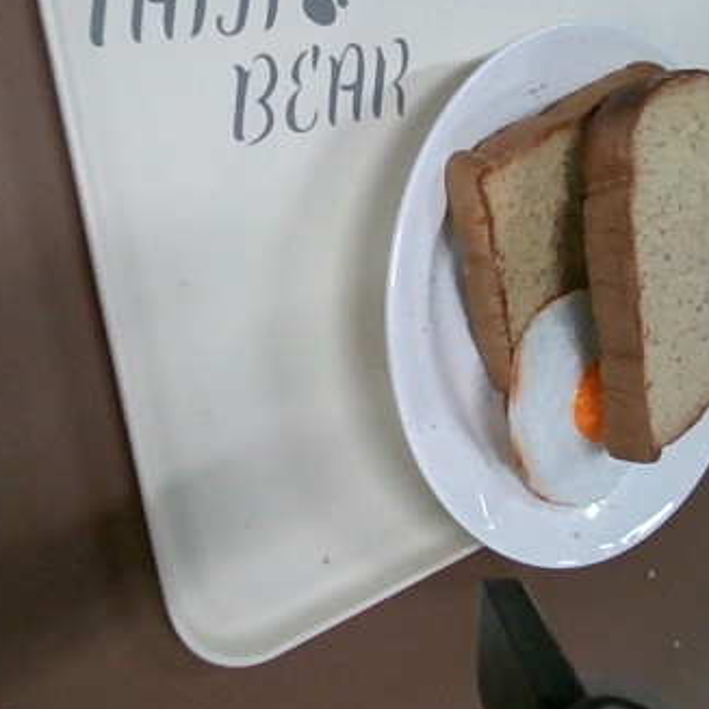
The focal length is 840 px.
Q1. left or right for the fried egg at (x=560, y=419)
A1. right

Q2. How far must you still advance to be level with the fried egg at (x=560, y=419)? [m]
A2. about 0.169 meters

